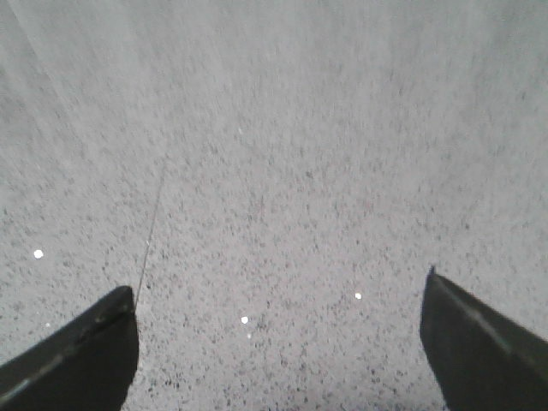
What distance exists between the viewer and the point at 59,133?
39.2 cm

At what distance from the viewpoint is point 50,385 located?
2.89 inches

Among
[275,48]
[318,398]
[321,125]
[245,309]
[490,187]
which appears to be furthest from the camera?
[275,48]

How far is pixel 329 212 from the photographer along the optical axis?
324 mm

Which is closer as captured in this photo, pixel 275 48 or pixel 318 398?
pixel 318 398

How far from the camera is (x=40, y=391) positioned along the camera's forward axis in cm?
7.0

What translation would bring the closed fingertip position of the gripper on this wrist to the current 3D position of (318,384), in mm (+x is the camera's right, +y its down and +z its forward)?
(25, 78, 129)

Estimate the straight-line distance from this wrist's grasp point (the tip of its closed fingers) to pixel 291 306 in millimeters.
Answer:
166

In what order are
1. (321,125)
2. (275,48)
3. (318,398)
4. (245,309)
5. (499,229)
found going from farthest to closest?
1. (275,48)
2. (321,125)
3. (499,229)
4. (245,309)
5. (318,398)

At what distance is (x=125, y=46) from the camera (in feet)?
1.582

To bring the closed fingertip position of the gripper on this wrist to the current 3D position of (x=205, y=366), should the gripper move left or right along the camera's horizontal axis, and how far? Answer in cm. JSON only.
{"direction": "left", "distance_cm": 4.2}

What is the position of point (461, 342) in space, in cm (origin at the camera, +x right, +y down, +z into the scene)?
(4.2, 3.2, 9.3)

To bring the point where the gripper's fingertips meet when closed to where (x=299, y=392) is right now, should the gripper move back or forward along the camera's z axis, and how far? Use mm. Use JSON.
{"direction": "forward", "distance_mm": 127}

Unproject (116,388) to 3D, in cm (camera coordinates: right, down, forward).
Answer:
(-3.6, 4.5, 9.9)

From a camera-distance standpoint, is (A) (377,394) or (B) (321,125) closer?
(A) (377,394)

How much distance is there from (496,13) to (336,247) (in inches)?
15.29

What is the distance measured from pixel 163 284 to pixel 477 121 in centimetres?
30.6

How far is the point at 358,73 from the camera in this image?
0.437 m

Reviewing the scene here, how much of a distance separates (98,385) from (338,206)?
10.02 inches

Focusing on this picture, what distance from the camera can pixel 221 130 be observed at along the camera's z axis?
38.7 cm

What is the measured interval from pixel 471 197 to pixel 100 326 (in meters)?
0.307

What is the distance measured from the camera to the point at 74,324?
0.092 meters

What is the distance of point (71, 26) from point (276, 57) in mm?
258

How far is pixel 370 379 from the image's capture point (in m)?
0.247

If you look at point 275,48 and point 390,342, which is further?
point 275,48

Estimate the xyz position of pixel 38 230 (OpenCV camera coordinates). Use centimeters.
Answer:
(-17.6, 2.7, 32.2)

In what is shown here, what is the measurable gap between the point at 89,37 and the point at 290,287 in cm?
39.5
